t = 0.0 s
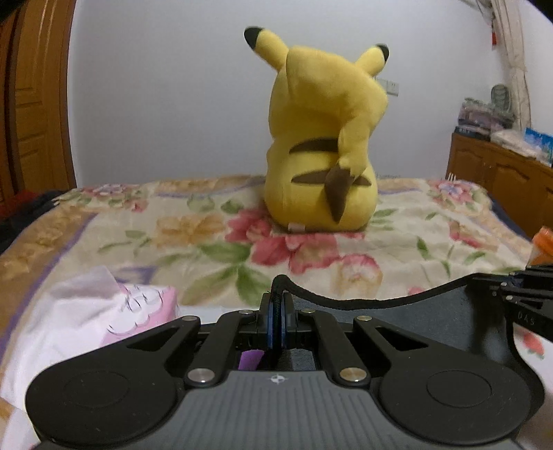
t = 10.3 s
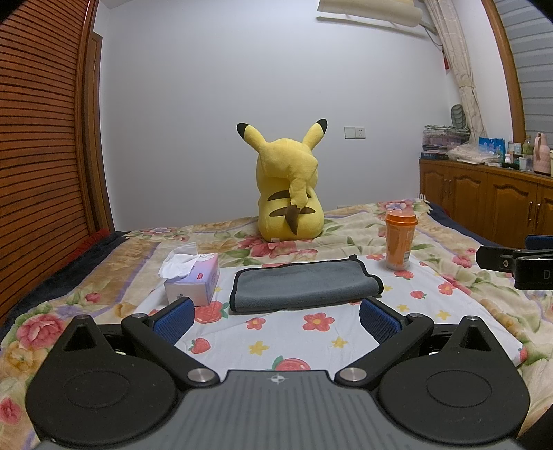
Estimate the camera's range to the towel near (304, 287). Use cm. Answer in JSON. {"answer_cm": 51.0}
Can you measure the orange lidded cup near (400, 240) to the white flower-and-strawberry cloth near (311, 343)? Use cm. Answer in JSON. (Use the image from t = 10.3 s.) {"answer_cm": 33.4}
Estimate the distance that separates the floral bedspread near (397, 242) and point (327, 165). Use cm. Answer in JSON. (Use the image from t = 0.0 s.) {"answer_cm": 20.2}
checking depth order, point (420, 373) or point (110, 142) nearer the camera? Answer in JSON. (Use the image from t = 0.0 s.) {"answer": "point (420, 373)"}
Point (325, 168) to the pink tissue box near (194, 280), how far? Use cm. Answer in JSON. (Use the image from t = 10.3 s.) {"answer_cm": 158.3}
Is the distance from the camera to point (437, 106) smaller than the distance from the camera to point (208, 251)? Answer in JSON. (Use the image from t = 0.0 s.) {"answer": false}
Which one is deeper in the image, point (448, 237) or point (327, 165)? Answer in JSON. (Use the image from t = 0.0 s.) {"answer": "point (448, 237)"}
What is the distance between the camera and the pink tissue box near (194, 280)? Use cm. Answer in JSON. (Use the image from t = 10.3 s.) {"answer_cm": 48.0}
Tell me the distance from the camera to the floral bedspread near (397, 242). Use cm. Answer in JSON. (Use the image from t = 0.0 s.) {"answer_cm": 46.1}
